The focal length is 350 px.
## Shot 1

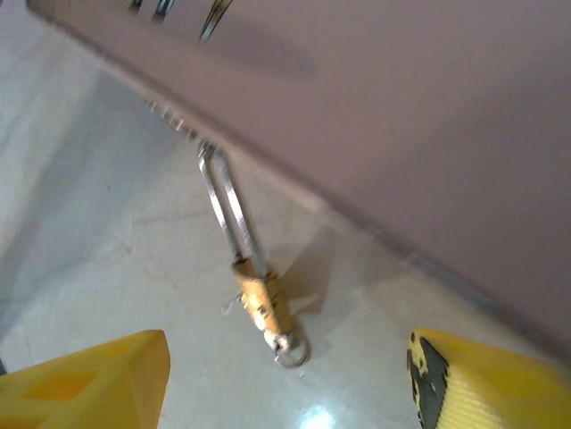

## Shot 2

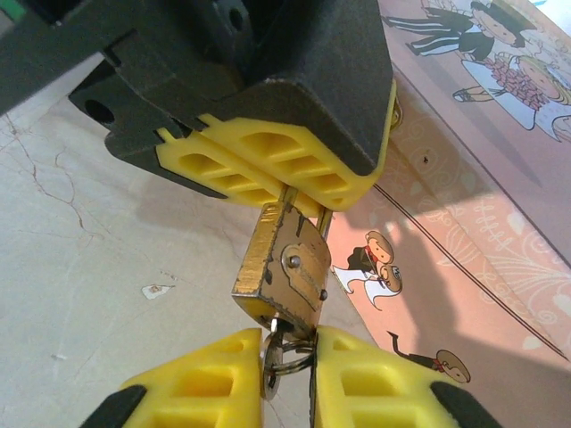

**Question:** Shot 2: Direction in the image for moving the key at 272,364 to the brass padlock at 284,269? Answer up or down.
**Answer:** Up

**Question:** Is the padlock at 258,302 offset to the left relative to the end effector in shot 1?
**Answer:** Yes

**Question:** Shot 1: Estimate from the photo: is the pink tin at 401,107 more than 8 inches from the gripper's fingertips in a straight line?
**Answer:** No

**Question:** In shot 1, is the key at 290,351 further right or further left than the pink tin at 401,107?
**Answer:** Left

